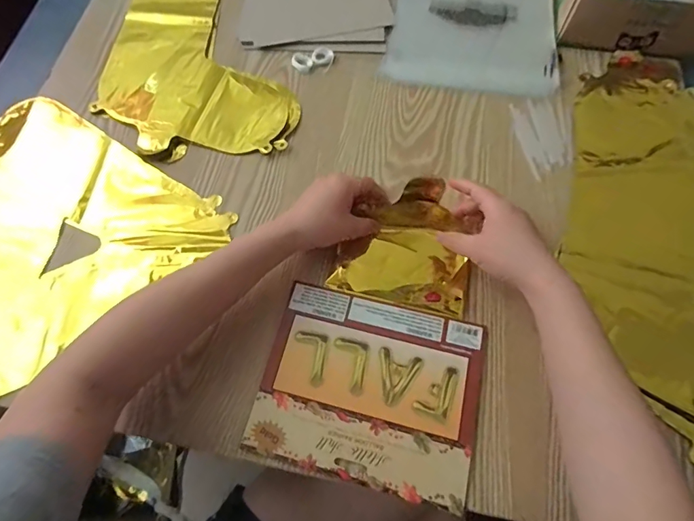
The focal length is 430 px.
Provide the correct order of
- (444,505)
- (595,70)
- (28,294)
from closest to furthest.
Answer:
(444,505) < (28,294) < (595,70)

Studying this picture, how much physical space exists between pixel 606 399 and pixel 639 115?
1.247ft

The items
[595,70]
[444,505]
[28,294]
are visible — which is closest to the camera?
[444,505]

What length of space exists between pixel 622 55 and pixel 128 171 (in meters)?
0.624

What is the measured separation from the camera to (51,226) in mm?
464

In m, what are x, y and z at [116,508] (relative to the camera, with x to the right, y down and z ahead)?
(-0.488, 0.523, 0.879)

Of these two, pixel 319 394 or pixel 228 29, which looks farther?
pixel 228 29

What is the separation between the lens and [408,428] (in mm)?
379

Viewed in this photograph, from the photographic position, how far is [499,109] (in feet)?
1.734

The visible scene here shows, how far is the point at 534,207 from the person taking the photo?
1.556 ft

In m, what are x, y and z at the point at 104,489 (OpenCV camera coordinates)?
(-0.514, 0.484, 0.878)

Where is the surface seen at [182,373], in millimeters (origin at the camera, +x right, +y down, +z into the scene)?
(-156, 107, 396)

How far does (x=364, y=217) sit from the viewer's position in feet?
1.432

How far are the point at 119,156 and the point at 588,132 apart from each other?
55.3 centimetres

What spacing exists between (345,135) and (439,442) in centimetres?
34.4

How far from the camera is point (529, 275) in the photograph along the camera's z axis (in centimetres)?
37.0

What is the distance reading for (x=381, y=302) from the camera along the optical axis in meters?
0.429

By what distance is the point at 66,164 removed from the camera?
1.611 ft

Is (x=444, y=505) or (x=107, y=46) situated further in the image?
(x=107, y=46)

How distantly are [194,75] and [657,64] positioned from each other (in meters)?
0.585

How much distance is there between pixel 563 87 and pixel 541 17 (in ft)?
0.392

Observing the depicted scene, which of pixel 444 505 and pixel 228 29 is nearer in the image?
pixel 444 505

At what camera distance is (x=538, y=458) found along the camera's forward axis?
375 mm
